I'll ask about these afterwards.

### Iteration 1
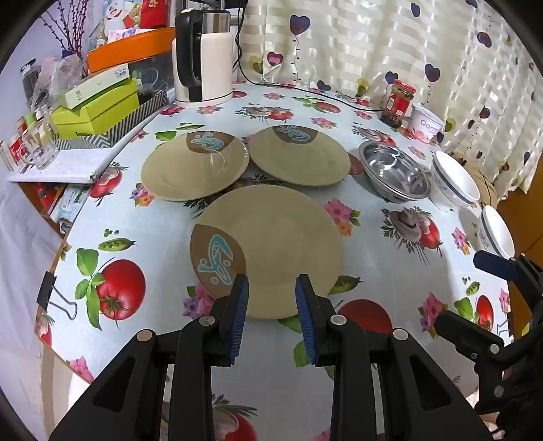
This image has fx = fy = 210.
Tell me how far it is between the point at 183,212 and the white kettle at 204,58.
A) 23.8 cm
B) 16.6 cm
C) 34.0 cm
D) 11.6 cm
C
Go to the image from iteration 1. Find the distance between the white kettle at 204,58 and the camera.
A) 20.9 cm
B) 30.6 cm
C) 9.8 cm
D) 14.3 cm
B

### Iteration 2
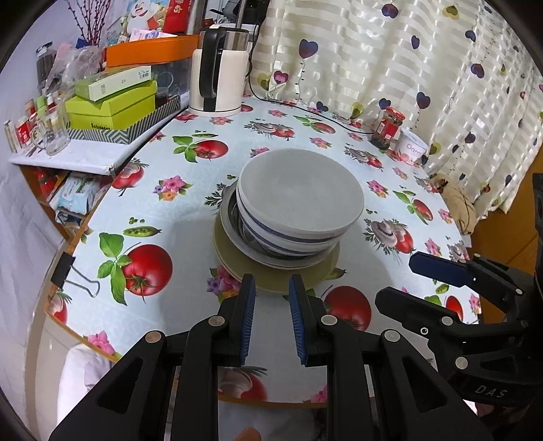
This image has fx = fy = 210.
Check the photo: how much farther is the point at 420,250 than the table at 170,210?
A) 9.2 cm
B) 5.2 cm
B
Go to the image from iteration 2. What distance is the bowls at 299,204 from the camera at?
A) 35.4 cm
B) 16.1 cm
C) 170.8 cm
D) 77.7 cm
B
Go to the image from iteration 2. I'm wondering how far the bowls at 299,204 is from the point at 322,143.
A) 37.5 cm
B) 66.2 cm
A
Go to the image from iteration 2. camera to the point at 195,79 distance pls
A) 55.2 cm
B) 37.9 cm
B
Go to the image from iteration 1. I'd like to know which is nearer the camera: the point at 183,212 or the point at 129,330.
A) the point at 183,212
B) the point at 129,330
B
